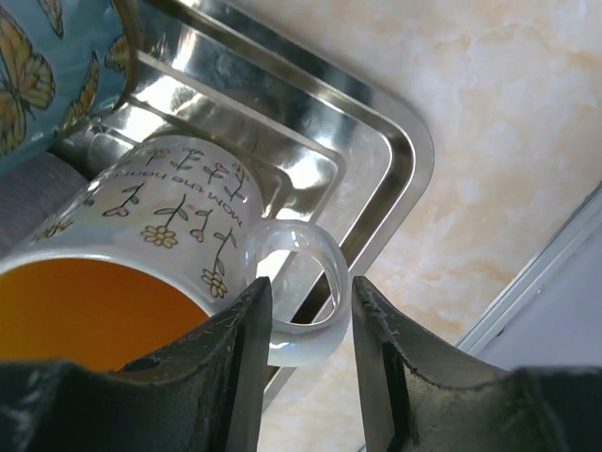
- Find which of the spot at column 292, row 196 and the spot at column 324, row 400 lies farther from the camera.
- The spot at column 324, row 400.
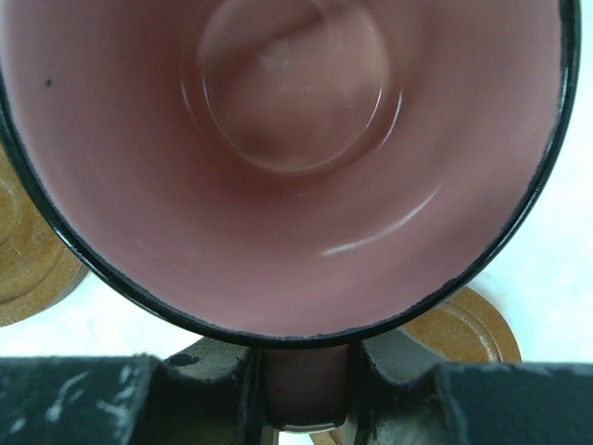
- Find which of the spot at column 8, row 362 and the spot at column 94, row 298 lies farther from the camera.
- The spot at column 94, row 298.
